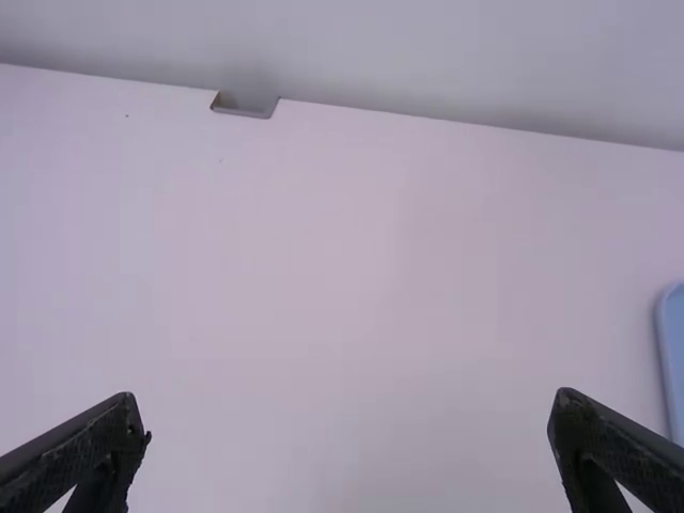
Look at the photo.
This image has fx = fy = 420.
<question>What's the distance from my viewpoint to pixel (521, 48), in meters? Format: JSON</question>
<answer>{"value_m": 0.349}</answer>
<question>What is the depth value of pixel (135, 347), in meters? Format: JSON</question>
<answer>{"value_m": 0.291}</answer>
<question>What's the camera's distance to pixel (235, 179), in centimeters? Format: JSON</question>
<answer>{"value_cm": 36.6}</answer>
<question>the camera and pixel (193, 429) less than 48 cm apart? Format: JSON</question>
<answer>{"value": true}</answer>
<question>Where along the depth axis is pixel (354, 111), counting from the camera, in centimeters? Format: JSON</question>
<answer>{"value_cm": 40.7}</answer>
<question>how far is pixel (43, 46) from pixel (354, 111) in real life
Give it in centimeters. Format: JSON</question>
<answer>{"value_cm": 36.5}</answer>
